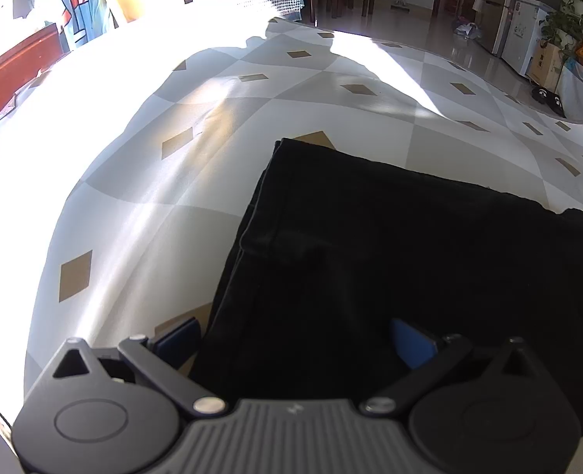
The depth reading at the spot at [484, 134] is 292 millimeters.
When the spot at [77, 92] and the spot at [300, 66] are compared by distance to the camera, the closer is the spot at [77, 92].
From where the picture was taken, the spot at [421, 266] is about 161 millimeters away.
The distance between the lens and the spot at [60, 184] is 269 millimeters.
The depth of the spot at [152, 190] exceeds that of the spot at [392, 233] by 90 millimeters.
